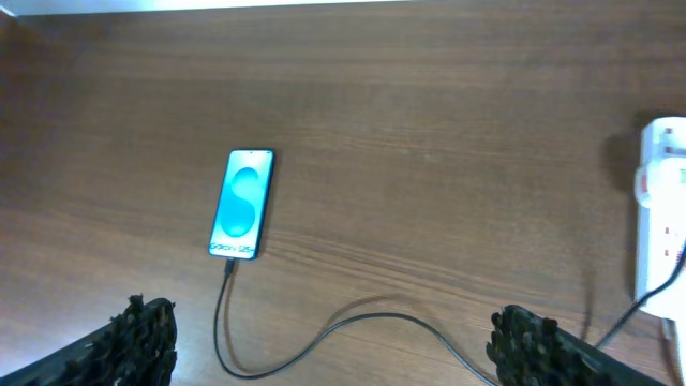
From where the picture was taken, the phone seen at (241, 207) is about 0.492 m away.
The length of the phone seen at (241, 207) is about 0.159 m.
